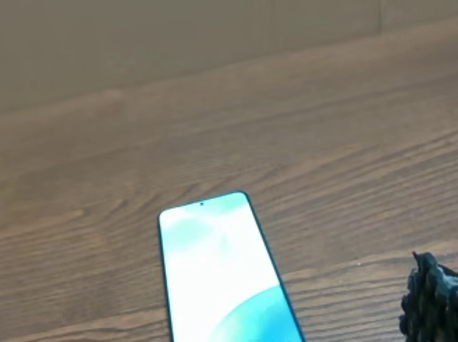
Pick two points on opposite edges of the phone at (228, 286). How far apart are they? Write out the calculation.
Actual size: about 7.5 cm
Edges: (166, 294), (281, 280)
Size in pixels = sqrt((281 - 166)^2 + (294 - 280)^2) = 116 px
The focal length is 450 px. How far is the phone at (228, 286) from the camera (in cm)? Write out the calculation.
Distance = focal length * actual size / size in pixels = 450 * 7.5 / 116 = 29.1 cm
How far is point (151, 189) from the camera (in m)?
0.408
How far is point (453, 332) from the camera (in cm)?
8.1
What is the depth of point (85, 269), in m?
0.340
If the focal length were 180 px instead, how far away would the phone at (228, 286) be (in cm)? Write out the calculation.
Distance = focal length * actual size / size in pixels = 180 * 7.5 / 116 = 11.6 cm
